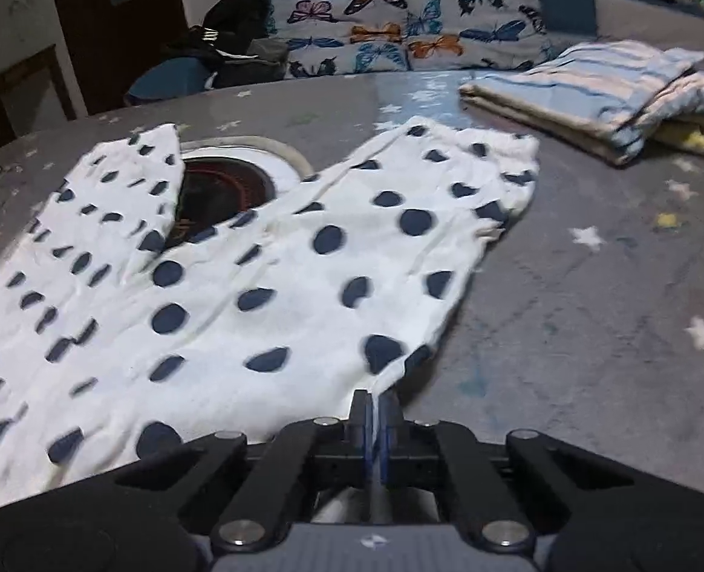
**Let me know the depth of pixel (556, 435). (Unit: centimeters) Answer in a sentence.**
Pixel (556, 435) appears at a camera distance of 16.7 centimeters.

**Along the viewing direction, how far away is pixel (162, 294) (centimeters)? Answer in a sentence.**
The estimated depth of pixel (162, 294) from the camera is 25.3 centimeters.

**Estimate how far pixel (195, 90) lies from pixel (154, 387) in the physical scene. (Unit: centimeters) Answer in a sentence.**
Taking depth into account, pixel (154, 387) and pixel (195, 90) are 150.9 centimeters apart.

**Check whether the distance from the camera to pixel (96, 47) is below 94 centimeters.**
No

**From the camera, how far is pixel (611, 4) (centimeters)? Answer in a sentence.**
Pixel (611, 4) appears at a camera distance of 141.9 centimeters.

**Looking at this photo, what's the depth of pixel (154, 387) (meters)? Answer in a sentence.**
Along the camera's viewing axis, pixel (154, 387) is 0.198 meters out.

